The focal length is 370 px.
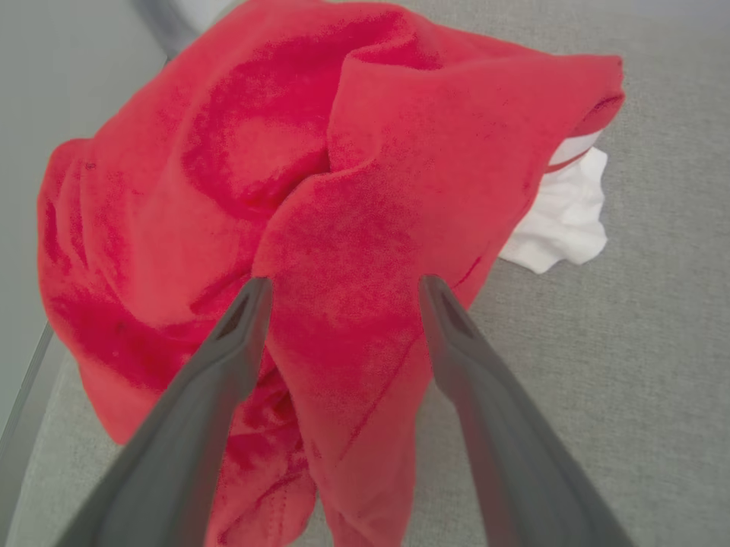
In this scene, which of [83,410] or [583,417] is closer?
[583,417]

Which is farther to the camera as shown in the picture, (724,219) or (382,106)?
(724,219)

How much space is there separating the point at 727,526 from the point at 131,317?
10.52 inches

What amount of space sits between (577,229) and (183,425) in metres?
0.166

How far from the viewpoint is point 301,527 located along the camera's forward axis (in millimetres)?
155

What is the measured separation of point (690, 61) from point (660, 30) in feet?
0.105

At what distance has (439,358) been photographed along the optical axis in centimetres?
8.6

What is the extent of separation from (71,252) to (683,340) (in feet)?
0.904

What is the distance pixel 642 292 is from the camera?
173mm

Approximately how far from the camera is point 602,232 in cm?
16.8

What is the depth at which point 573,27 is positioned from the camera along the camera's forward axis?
23.5 cm

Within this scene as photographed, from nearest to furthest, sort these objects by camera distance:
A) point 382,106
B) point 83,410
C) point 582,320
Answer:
point 382,106, point 582,320, point 83,410

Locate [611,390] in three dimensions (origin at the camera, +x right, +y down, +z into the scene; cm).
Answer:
(10.8, 5.1, 16.3)

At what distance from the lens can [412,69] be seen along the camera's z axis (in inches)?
5.07

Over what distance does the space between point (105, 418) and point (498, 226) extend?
0.184 meters

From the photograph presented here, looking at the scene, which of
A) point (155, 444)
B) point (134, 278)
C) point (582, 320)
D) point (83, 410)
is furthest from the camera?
point (83, 410)

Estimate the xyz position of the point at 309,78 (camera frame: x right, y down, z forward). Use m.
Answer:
(-0.021, -0.073, 0.136)

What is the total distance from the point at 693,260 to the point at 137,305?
0.253 metres

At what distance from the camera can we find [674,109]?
20.7cm

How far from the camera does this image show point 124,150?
5.76 inches

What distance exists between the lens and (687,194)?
187 mm

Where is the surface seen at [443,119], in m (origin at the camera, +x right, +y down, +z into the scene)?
(0.026, -0.052, 0.124)

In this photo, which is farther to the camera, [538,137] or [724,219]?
[724,219]
